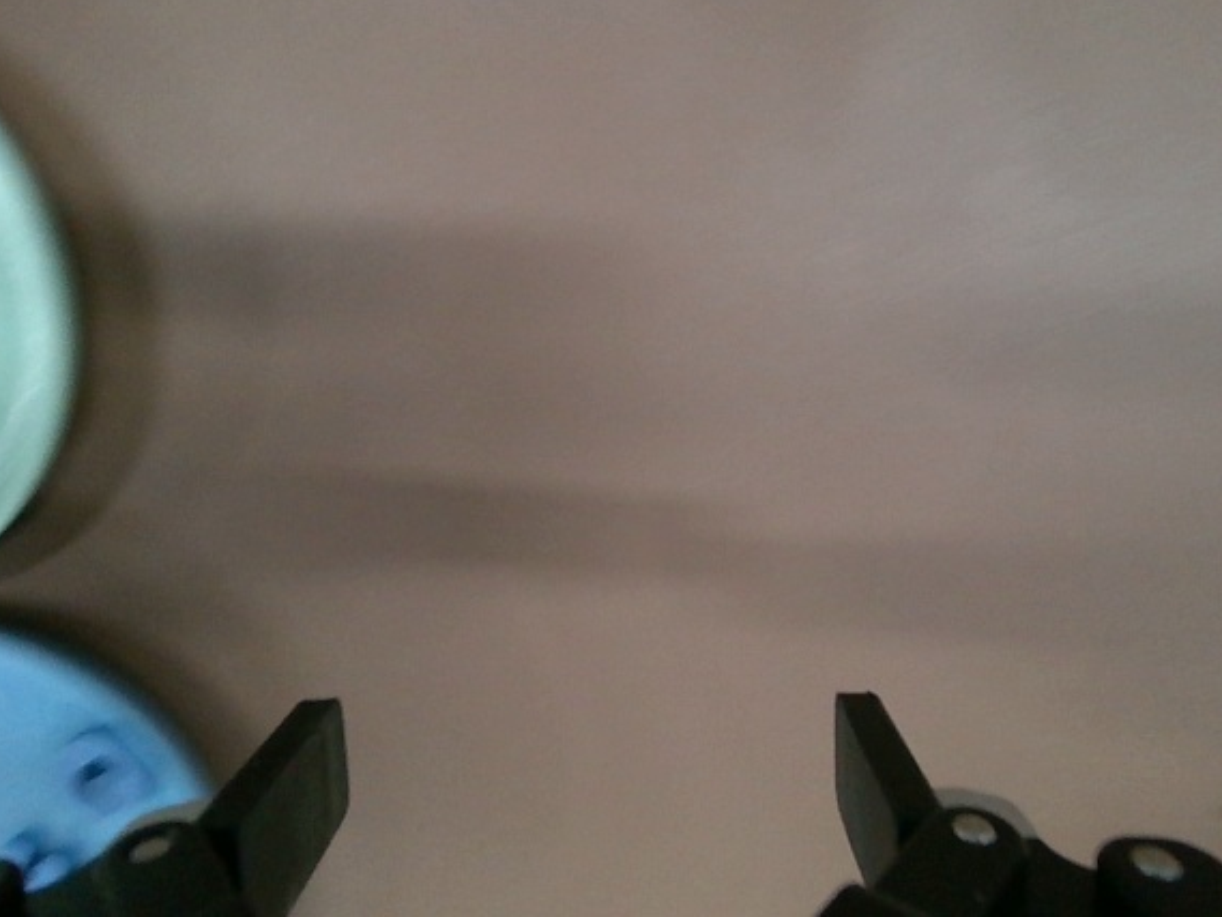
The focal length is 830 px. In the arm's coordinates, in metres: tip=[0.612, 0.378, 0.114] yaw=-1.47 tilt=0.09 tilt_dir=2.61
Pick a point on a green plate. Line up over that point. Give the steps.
Green plate: pixel (13, 293)
Spot straight below the gripper: (629, 519)
Error right in the image ≈ -0.194 m
Error up in the image ≈ 0.076 m
Image right, in the arm's axes = (cos(yaw), sin(yaw)) = (cos(-1.47), sin(-1.47)) = (0.101, -0.995)
Image up, in the arm's axes = (-sin(yaw), cos(yaw)) = (0.995, 0.101)
Move = error right × image right + error up × image up = -0.194 × (0.101, -0.995) + 0.076 × (0.995, 0.101) = (0.056, 0.201) m
Goal = tip + move = (0.612, 0.378) + (0.056, 0.201) = (0.668, 0.579) m
Length of the move = √(0.056² + 0.201²) = 0.209 m
Lined up before the move (within 0.02 m)? 0.209 ≥ 0.02, so no
